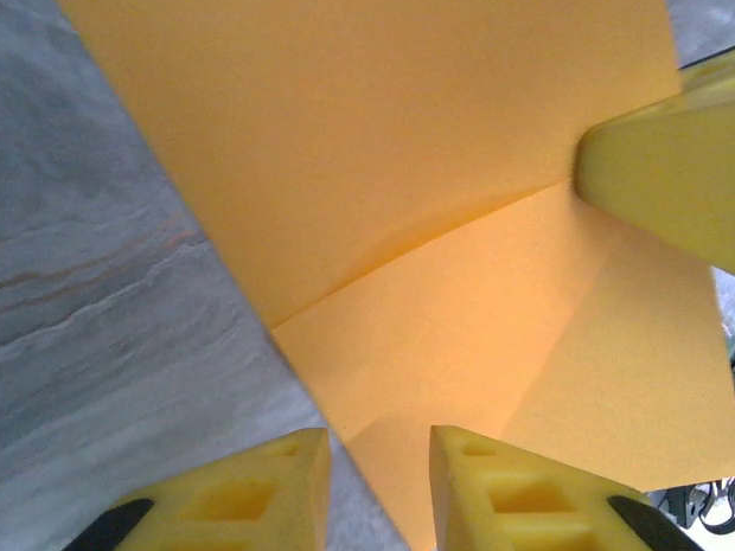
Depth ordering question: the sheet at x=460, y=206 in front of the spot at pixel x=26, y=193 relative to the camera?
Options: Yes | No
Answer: No
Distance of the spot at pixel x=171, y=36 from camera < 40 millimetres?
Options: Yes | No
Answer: No
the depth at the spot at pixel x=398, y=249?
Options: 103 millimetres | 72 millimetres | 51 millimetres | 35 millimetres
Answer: 103 millimetres
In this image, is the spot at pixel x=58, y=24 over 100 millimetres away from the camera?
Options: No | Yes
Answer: No
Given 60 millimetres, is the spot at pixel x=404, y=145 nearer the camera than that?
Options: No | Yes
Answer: No
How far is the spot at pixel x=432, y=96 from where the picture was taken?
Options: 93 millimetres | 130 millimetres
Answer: 93 millimetres
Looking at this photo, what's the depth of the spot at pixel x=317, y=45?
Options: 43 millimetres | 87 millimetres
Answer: 87 millimetres
